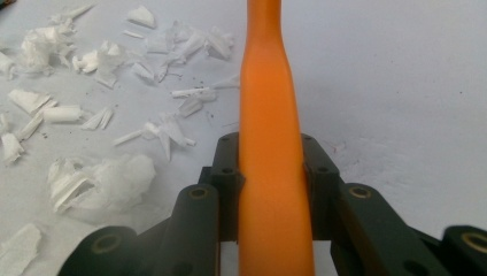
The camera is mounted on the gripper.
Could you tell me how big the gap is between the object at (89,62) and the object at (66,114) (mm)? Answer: 33
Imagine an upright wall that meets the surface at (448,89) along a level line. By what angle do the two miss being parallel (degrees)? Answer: 90
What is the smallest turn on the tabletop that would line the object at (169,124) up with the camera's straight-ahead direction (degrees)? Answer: 31
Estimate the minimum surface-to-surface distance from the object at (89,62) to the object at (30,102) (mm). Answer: 28
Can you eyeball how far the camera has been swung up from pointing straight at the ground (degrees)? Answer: 28
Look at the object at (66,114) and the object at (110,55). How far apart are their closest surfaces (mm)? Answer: 23
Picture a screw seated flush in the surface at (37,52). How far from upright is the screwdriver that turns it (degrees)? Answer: 11
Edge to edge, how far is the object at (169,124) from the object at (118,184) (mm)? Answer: 20
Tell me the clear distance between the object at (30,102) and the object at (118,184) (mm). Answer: 50
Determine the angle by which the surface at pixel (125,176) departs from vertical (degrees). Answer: 74
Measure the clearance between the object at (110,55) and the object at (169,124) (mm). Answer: 47
